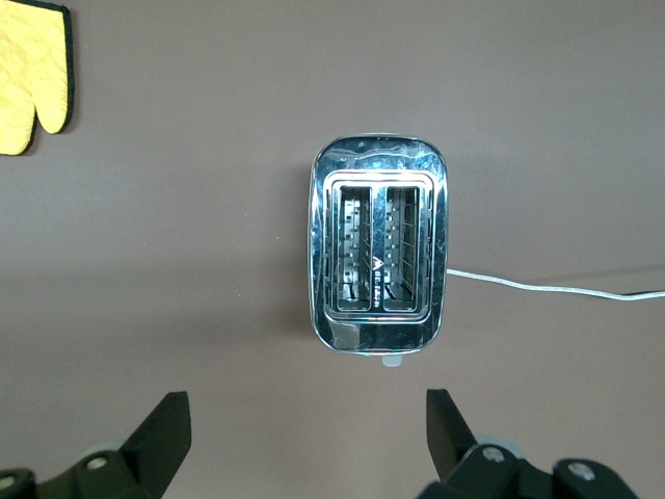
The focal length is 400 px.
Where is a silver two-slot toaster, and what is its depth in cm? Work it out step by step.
Position in the image: (377, 189)
Edges: (378, 134), (378, 355)
Span in pixels = 355 - 134 = 221 px
Actual span ≈ 24.8 cm
Distance = focal length × actual span / span in pixels = 400 × 24.8 / 221 = 44.9 cm
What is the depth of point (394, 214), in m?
0.54
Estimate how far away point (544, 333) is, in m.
0.65
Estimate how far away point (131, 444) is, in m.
0.12
